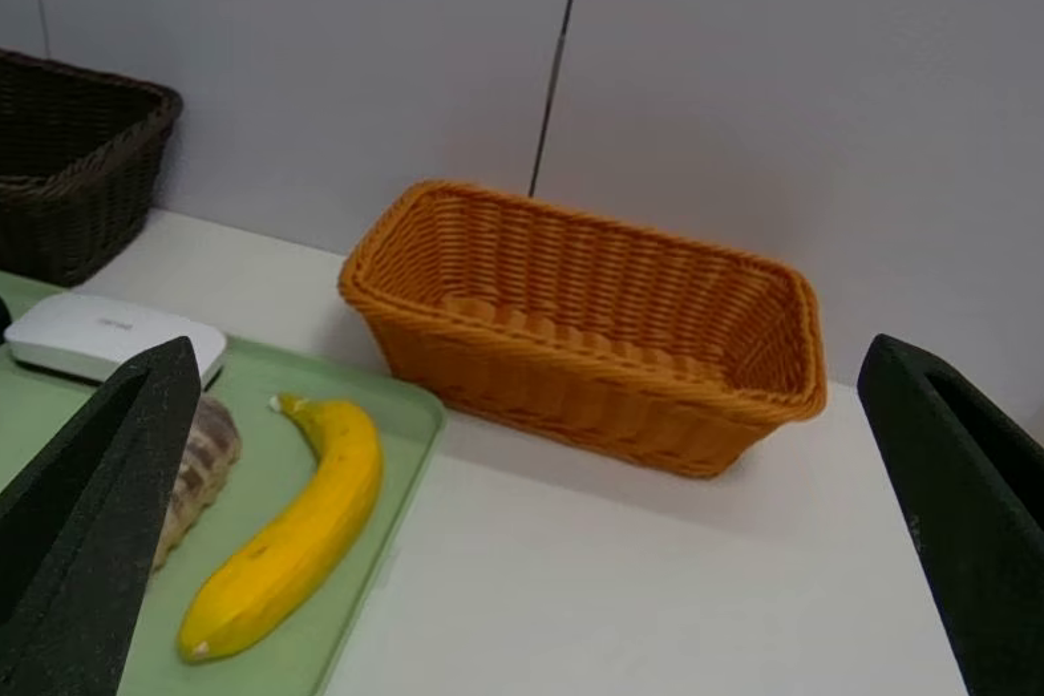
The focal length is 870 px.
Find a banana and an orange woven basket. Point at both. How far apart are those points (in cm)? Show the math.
Banana: at (270, 577), depth ≈ 39.5 cm
Orange woven basket: at (612, 334), depth ≈ 64.1 cm
Offset in the image plane ≈ 24.1 cm
Depth offset = 64.1 - 39.5 = 24.6 cm
Distance = √(offset in the image plane² + depth offset²) = √(24.1² + 24.6²) = 34.4 cm
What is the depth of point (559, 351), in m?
0.475
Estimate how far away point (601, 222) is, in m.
0.616
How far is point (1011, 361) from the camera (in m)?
0.620
